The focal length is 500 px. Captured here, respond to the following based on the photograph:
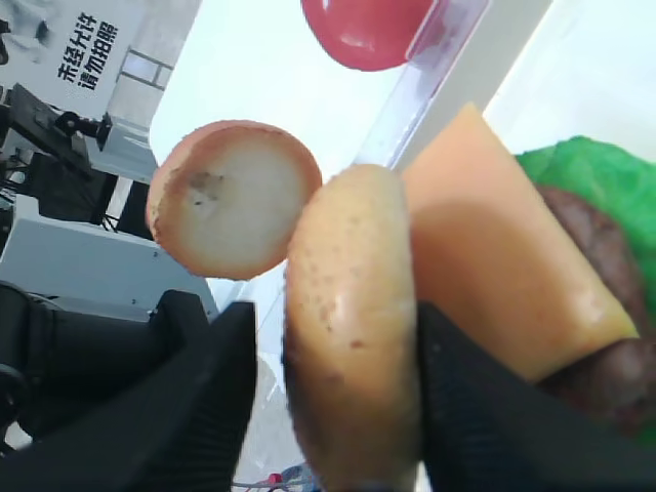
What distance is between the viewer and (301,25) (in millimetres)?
395

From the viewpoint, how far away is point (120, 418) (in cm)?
7.0

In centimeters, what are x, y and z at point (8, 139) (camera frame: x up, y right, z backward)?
(22.3, -79.5, -124.5)

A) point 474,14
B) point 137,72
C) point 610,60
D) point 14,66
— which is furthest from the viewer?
point 137,72

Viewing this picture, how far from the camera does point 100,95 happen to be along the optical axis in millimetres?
2504

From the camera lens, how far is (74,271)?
0.836 meters

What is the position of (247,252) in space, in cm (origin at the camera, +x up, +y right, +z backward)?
(-1.3, -4.7, -28.4)

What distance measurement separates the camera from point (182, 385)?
0.261 feet

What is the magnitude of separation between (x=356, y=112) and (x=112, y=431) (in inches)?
10.71

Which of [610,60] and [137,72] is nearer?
[610,60]

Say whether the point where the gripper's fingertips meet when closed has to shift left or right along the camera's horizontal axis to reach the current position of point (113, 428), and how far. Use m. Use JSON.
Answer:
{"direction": "left", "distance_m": 0.028}

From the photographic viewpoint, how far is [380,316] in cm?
9.8

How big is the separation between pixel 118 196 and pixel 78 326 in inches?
72.87

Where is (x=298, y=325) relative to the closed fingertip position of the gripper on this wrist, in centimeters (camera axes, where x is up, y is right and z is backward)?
(0.5, -0.6, 1.7)

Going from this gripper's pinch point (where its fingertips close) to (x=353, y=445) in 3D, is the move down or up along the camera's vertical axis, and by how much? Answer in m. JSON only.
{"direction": "down", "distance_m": 0.018}

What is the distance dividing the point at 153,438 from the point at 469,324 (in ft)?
0.338

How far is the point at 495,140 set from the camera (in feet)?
0.522

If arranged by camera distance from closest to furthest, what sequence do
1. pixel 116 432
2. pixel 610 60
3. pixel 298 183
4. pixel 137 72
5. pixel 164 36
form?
pixel 116 432 → pixel 610 60 → pixel 298 183 → pixel 137 72 → pixel 164 36

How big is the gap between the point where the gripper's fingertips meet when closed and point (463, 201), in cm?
6.6

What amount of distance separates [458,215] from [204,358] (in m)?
0.099

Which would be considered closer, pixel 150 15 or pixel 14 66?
pixel 14 66

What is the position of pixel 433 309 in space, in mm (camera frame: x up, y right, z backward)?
(-18, 23, -112)

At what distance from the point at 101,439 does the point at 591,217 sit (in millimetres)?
130

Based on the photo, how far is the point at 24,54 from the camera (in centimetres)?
229.9

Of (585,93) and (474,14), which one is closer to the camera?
(585,93)

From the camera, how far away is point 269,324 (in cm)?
31.7

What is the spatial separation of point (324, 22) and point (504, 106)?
0.090 m
